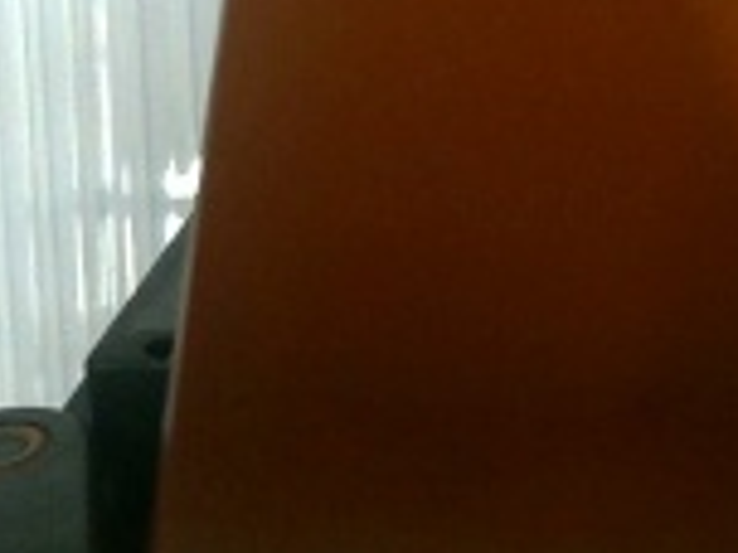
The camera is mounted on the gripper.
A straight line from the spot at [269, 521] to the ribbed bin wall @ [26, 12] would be 6.7 inches long.
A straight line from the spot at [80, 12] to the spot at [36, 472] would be 5.9 inches long.
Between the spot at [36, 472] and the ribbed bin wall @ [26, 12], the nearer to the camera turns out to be the spot at [36, 472].
